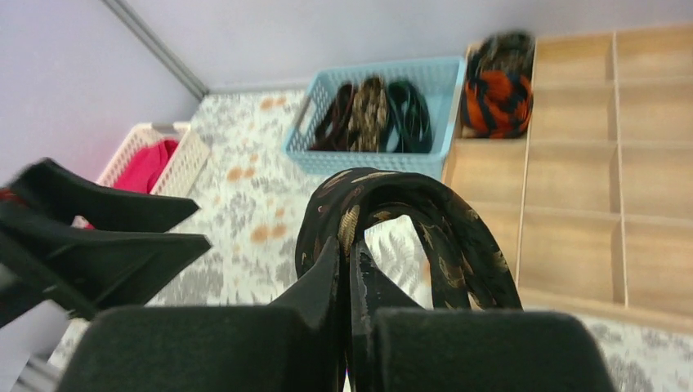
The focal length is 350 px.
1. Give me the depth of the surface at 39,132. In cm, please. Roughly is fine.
Close to 70 centimeters.
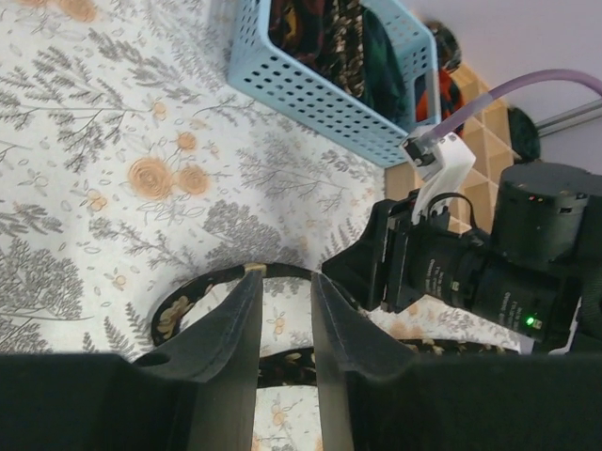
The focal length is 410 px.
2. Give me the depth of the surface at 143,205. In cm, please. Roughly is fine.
Close to 34 centimeters.
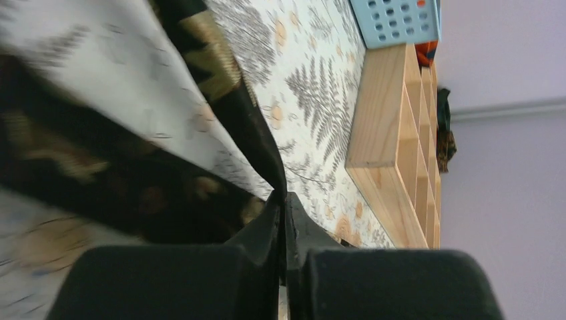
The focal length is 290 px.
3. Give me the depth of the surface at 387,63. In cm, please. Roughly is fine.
Close to 34 centimeters.
